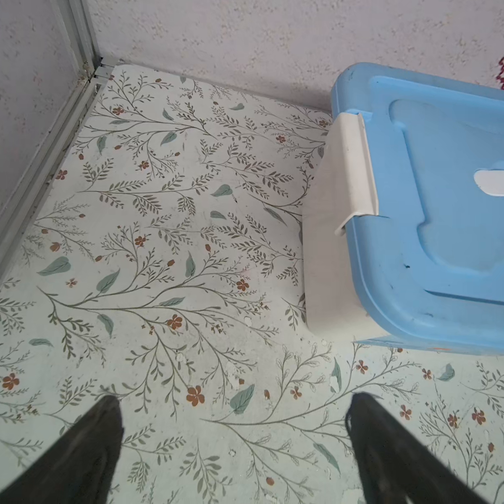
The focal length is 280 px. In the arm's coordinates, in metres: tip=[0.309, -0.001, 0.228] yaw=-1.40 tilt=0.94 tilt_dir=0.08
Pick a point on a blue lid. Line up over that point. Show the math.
Blue lid: at (469, 265)
Going straight down, the gripper lands at: (210, 405)
Error right in the image ≈ 0.164 m
Error up in the image ≈ 0.077 m
Image right, in the arm's axes = (cos(yaw), sin(yaw)) = (cos(-1.40), sin(-1.40)) = (0.170, -0.985)
Image up, in the arm's axes = (-sin(yaw), cos(yaw)) = (0.985, 0.170)
Move = error right × image right + error up × image up = 0.164 × (0.170, -0.985) + 0.077 × (0.985, 0.170) = (0.104, -0.148) m
Goal = tip + move = (0.309, -0.001) + (0.104, -0.148) = (0.413, -0.149) m
Length of the move = √(0.104² + (-0.148)²) = 0.181 m
Lined up before the move (within 0.02 m)? 0.181 ≥ 0.02, so no
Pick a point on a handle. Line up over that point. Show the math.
Handle: at (500, 182)
Going straight down, the gripper lands at: (210, 405)
Error right in the image ≈ 0.219 m
Error up in the image ≈ 0.147 m
Image right, in the arm's axes = (cos(yaw), sin(yaw)) = (cos(-1.40), sin(-1.40)) = (0.170, -0.985)
Image up, in the arm's axes = (-sin(yaw), cos(yaw)) = (0.985, 0.170)
Move = error right × image right + error up × image up = 0.219 × (0.170, -0.985) + 0.147 × (0.985, 0.170) = (0.182, -0.191) m
Goal = tip + move = (0.309, -0.001) + (0.182, -0.191) = (0.491, -0.192) m
Length of the move = √(0.182² + (-0.191)²) = 0.264 m
Lined up before the move (within 0.02 m)? 0.264 ≥ 0.02, so no
